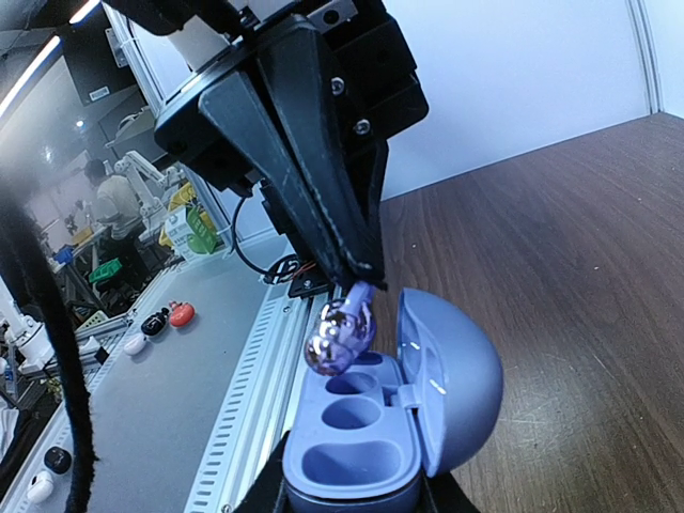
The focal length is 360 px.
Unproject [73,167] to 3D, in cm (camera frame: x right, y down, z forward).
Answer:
(-250.3, -79.4, 259.6)

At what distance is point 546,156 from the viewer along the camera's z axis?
1.817 ft

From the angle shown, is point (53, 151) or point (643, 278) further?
point (53, 151)

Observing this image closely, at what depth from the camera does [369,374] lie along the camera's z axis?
92 millimetres

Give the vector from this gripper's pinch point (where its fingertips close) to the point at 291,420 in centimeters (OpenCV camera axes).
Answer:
(-5.3, 9.9, 21.7)

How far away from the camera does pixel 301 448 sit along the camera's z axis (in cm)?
6.3

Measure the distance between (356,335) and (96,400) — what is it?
23.95 inches

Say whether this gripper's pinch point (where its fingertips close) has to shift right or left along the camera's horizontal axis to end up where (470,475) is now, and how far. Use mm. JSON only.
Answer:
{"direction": "right", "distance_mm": 82}

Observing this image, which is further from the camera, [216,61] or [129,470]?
[129,470]

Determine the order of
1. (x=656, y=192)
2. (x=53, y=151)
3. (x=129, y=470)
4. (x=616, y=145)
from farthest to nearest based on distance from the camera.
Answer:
(x=53, y=151), (x=616, y=145), (x=656, y=192), (x=129, y=470)

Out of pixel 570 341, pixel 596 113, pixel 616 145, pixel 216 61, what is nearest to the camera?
pixel 216 61

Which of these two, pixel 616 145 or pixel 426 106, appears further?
pixel 616 145

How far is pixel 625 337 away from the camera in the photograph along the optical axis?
0.23 metres

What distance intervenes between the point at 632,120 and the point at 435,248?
1.752 feet

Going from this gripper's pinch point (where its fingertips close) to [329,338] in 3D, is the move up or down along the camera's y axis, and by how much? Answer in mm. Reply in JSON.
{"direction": "up", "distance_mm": 33}

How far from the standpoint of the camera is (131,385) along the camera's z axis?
0.47 metres

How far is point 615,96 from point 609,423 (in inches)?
27.40

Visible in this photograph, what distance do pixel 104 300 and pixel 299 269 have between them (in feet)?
10.61

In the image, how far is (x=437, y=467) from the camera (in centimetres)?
5.7

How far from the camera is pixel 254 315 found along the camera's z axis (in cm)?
49.9

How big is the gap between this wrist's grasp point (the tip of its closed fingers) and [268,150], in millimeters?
86

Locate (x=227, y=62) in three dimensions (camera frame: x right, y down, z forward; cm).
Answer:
(-4.1, -6.6, 10.9)

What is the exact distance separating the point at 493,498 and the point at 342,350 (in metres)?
0.19

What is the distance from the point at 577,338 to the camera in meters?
0.25

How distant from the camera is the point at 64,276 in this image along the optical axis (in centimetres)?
259.3

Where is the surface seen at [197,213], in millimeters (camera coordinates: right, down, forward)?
(-364, -99, 828)

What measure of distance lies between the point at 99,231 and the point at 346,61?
347.7 cm
